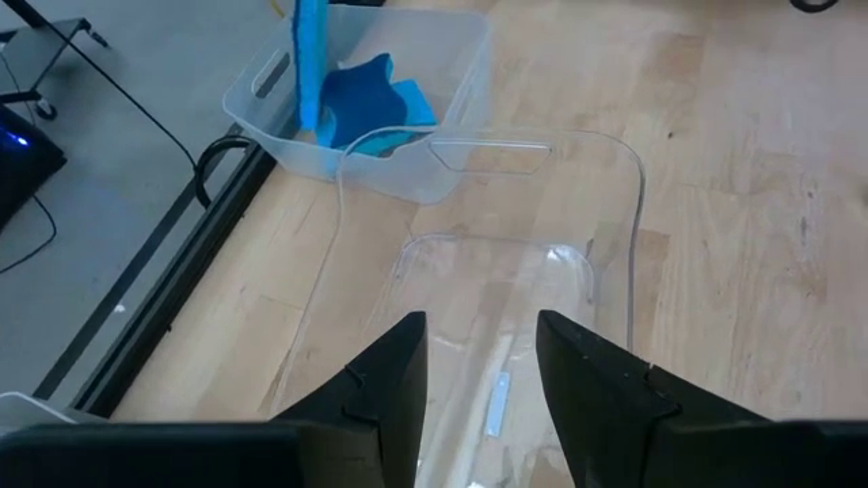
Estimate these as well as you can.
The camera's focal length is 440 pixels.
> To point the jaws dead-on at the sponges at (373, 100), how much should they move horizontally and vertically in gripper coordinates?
6.4 centimeters left, 4.6 centimeters up
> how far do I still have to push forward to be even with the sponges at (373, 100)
28.3 centimeters
